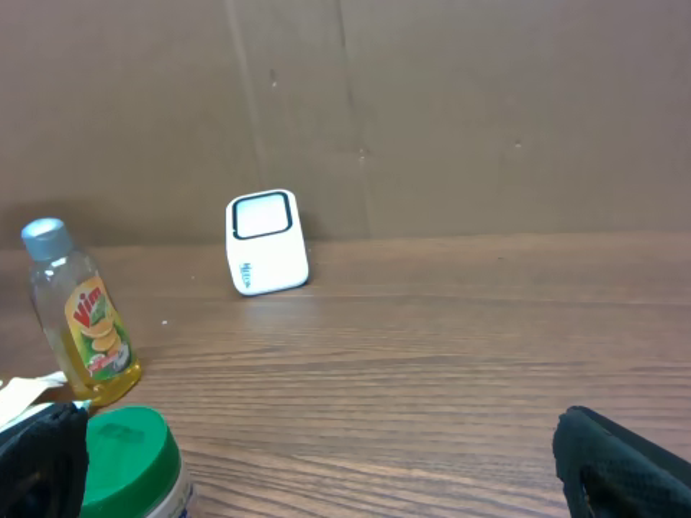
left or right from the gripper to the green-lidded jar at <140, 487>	left
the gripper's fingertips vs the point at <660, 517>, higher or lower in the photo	higher
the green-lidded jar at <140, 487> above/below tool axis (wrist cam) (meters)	down: 0.125
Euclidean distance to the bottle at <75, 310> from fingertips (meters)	0.348
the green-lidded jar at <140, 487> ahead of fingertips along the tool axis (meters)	0.086
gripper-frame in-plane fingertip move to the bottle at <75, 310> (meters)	left: 0.209, down: 0.123
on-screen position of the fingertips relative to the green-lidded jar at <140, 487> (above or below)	above
